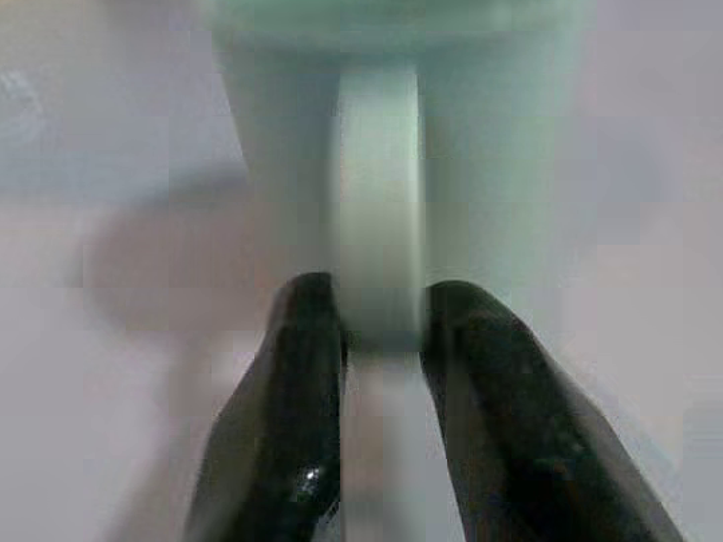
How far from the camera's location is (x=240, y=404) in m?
0.066

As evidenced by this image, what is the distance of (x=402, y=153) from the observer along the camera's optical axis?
0.074 metres

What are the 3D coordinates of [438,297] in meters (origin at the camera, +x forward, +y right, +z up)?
(0.083, 0.012, -0.004)

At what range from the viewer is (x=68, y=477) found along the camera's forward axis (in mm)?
117

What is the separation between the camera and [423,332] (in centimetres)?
8.2

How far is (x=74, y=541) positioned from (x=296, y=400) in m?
0.076

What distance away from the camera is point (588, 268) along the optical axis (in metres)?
0.146

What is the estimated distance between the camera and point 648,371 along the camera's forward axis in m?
0.125

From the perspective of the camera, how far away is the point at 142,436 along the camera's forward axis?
12.3cm

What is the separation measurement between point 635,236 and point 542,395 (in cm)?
10.8

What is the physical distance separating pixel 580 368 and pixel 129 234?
14.3 cm

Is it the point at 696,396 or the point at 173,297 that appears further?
the point at 173,297

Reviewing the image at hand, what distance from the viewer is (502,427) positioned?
0.204 ft

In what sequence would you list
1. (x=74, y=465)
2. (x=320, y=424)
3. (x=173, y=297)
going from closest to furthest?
(x=320, y=424) < (x=74, y=465) < (x=173, y=297)

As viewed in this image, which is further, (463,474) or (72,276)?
(72,276)

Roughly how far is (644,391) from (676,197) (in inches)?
3.00

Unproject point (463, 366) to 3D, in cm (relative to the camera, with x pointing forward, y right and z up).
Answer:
(7.1, 1.3, -1.2)

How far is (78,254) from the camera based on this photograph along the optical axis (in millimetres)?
175

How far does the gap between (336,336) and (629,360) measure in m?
0.085

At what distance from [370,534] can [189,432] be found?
0.050 meters

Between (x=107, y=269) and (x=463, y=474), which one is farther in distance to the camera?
(x=107, y=269)

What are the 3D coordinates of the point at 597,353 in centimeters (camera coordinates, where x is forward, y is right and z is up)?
(12.9, 5.5, -1.9)

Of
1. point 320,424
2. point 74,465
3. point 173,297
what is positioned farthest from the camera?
point 173,297
